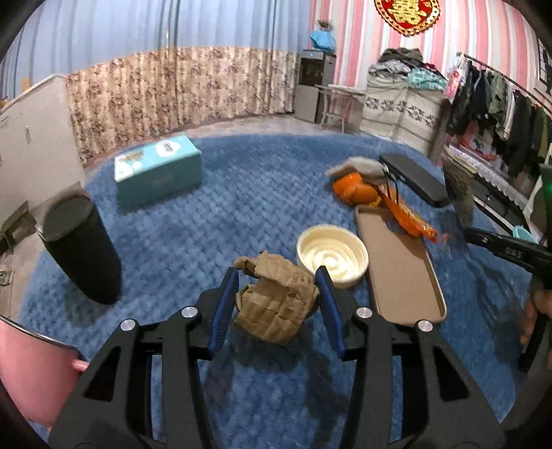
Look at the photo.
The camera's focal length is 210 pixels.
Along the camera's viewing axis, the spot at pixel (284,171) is 29.7 cm out.
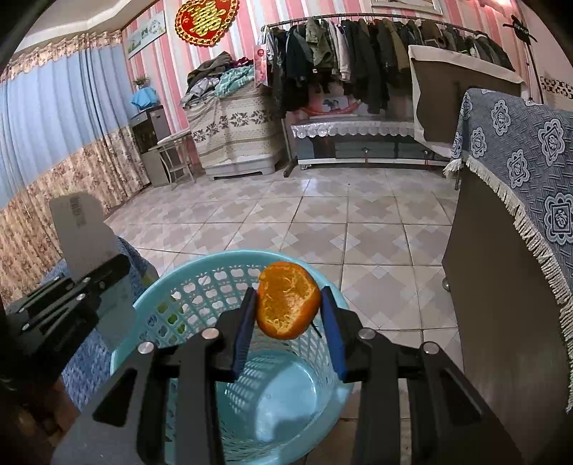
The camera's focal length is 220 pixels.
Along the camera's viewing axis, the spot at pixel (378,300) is 72.1 cm out.
